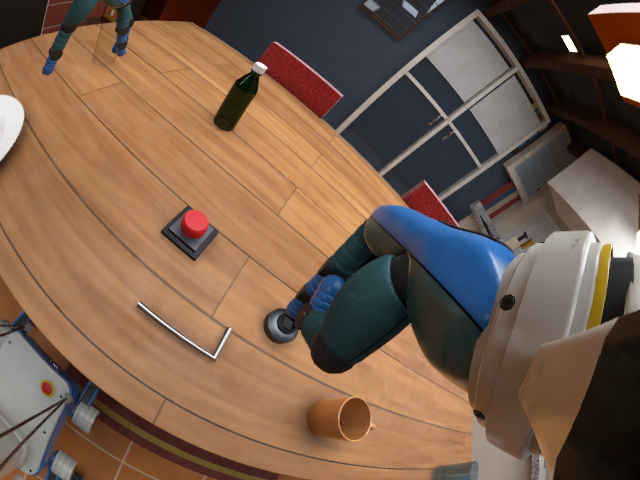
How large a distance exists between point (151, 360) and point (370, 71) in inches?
129.22

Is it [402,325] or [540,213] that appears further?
[540,213]

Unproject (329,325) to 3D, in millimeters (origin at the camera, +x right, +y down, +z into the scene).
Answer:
(4, 34, 94)

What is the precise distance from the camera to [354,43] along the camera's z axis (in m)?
2.297

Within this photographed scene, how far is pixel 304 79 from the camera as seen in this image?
2.904 feet

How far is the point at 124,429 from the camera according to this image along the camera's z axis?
49.2 centimetres

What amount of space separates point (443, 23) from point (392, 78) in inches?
41.29

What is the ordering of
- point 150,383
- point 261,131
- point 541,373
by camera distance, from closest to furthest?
point 541,373 < point 150,383 < point 261,131

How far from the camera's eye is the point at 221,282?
1.128ft

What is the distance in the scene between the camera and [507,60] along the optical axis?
1815 millimetres

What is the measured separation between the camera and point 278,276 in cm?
42.3

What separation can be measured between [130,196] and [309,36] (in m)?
3.228

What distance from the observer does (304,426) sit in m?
0.298

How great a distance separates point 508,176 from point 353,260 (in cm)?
388.7

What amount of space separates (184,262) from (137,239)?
0.260 ft

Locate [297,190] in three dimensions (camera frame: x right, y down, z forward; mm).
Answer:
(-55, -122, 592)

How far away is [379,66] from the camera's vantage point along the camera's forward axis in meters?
2.419

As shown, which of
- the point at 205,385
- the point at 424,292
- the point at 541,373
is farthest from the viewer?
the point at 205,385

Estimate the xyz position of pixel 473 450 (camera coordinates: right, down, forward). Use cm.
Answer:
(105.1, 144.1, 99.3)

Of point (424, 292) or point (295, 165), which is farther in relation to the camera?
point (295, 165)

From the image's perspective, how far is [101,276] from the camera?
0.724 ft

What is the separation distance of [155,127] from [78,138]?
16.6cm
